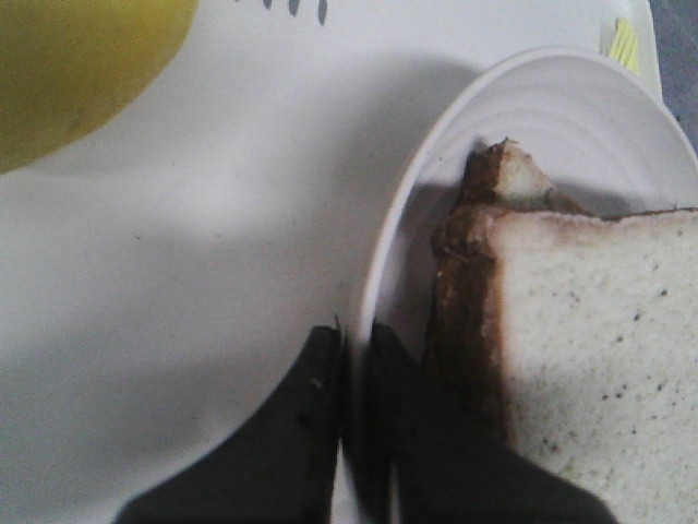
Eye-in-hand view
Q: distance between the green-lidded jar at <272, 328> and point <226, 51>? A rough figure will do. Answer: I don't see any green-lidded jar in this image.
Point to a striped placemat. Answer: I don't see a striped placemat.
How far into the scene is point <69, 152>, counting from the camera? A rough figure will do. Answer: The photo places point <69, 152> at a depth of 14 centimetres.
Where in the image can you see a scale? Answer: I can't answer that: there isn't a scale in the photo.
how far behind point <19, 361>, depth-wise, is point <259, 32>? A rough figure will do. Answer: Point <259, 32> is farther from the camera than point <19, 361> by 5 centimetres.
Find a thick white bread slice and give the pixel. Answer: <600, 349>
